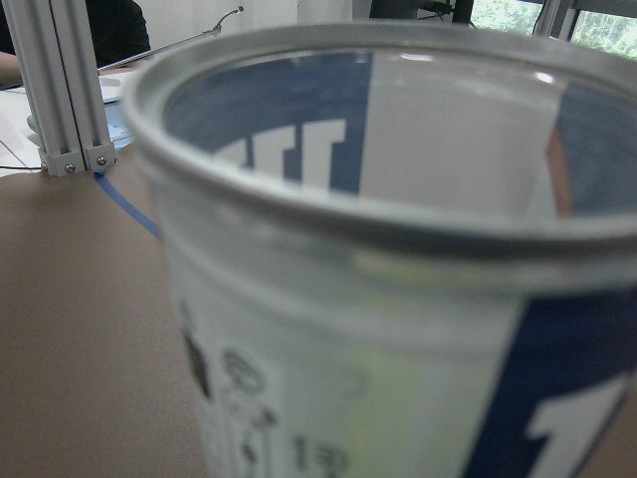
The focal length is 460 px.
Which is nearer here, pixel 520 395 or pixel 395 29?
pixel 520 395

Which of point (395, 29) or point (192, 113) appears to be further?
point (395, 29)

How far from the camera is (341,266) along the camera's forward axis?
0.086 m

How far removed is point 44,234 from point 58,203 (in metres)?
0.052

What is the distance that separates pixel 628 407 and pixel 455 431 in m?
0.260

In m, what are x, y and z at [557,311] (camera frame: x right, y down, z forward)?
(0.047, 0.014, 0.090)

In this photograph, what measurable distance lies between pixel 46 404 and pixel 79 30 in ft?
1.109

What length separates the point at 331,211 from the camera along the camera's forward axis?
8.4 cm

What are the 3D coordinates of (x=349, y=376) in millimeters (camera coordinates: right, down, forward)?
(6, 27, 90)

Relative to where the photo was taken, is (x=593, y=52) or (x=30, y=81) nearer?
(x=593, y=52)

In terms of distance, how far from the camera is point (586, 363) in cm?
10.1

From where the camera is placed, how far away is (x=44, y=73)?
16.64 inches

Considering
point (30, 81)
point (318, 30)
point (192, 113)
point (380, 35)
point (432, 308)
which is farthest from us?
point (30, 81)

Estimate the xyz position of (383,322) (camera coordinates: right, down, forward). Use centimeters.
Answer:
(1.2, 1.5, 8.6)

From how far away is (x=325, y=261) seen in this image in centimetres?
8.7

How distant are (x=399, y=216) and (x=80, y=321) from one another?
0.299 m

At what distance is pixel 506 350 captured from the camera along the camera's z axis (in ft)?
0.293

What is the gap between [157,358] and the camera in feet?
0.964

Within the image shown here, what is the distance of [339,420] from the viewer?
0.095m

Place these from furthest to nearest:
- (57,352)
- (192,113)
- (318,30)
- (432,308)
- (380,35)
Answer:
(57,352), (380,35), (318,30), (192,113), (432,308)

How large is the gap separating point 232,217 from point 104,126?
45.5 cm

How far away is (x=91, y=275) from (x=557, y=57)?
0.340 meters

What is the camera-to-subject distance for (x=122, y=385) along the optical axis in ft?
0.903
